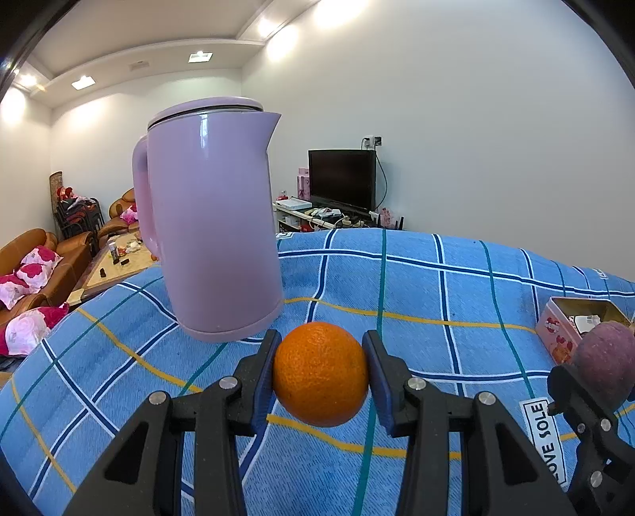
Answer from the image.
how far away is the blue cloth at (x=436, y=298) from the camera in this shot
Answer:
Approximately 27.2 centimetres
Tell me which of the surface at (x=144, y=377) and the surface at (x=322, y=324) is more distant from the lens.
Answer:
The surface at (x=144, y=377)
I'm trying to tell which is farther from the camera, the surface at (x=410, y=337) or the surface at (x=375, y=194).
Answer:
The surface at (x=375, y=194)
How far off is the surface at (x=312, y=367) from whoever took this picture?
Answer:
Approximately 8.5 centimetres
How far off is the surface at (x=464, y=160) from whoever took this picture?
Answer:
Approximately 112.2 centimetres
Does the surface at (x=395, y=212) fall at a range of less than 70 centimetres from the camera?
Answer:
Nope
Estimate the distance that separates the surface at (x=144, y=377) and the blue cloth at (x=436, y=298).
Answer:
Approximately 32.9 centimetres
